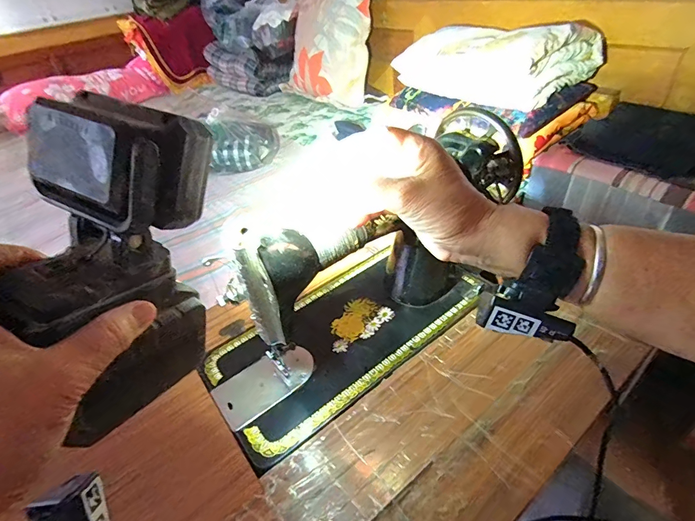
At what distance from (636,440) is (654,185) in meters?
0.596

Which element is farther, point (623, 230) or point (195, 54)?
point (195, 54)

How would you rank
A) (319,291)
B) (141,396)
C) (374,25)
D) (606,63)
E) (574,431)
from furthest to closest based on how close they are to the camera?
(374,25)
(606,63)
(319,291)
(574,431)
(141,396)

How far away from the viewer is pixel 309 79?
1.649m

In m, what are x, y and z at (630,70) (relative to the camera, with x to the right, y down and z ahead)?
(0.706, -0.475, 0.965)

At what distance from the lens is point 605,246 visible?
0.271m

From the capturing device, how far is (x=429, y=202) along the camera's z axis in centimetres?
28.7

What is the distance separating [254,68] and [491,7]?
1062 mm

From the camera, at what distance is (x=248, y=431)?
406mm

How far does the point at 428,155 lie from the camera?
0.981 feet

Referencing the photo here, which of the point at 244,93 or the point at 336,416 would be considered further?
the point at 244,93

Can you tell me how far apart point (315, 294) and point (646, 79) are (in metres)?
1.006

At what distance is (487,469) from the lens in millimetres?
351

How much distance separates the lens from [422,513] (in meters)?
0.329

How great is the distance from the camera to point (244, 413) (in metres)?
0.422

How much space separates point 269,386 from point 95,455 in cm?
18.3

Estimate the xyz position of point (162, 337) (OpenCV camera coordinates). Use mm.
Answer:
(-125, 52, 261)

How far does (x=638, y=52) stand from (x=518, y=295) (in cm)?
98.9

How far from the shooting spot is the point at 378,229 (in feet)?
1.335

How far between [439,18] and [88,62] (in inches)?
73.79

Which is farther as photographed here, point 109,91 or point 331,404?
point 109,91

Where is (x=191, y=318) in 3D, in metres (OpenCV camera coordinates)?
(-0.113, 0.042, 0.281)

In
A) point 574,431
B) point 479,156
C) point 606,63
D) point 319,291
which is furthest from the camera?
point 606,63
